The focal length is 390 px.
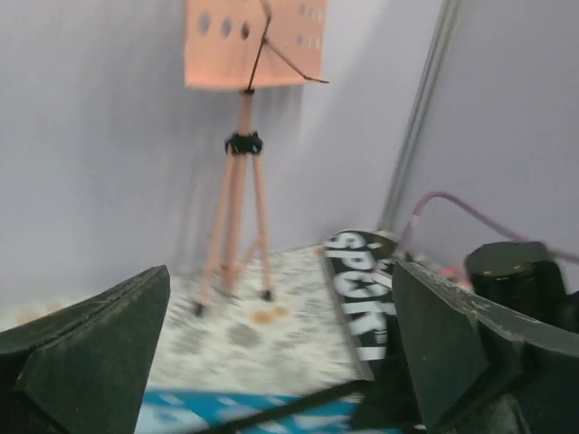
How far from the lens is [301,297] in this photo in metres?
0.790

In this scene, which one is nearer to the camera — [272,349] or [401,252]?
[272,349]

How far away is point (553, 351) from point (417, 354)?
6.0 centimetres

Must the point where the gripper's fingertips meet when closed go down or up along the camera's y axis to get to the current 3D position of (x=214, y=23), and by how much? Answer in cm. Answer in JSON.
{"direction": "up", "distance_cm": 23.0}

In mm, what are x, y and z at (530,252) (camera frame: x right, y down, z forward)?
(192, 29, 309)

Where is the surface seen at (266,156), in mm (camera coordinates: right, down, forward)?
(-48, -124, 803)

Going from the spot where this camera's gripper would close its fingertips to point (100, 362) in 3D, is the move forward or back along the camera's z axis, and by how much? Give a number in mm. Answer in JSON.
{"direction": "back", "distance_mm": 57}

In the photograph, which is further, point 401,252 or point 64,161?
point 401,252

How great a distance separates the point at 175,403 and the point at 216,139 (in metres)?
0.442

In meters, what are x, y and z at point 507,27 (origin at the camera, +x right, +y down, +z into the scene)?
(0.433, -0.378, 0.773)

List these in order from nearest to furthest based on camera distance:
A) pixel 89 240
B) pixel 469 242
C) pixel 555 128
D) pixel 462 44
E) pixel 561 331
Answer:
pixel 561 331 → pixel 89 240 → pixel 555 128 → pixel 462 44 → pixel 469 242

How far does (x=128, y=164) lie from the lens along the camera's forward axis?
64.9cm

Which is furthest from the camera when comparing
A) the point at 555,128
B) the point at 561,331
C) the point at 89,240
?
the point at 555,128

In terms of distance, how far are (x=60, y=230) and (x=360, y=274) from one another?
0.585 metres

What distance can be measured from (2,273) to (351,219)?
2.546ft

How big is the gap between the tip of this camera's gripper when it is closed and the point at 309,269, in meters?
0.740

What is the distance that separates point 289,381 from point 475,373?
0.566 meters

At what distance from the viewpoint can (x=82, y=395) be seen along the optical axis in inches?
3.30

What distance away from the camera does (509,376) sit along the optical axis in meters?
0.071

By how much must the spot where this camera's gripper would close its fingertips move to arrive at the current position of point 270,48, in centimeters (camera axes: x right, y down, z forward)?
(-2.3, -24.3, 36.5)

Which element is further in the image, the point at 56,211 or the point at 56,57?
the point at 56,211

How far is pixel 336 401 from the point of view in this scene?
0.562 meters

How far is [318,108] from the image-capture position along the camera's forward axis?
814 millimetres

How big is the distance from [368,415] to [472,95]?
742 mm

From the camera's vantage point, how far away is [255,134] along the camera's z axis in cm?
63.6

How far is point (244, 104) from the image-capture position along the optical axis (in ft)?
1.913

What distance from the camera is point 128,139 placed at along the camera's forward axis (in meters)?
0.631
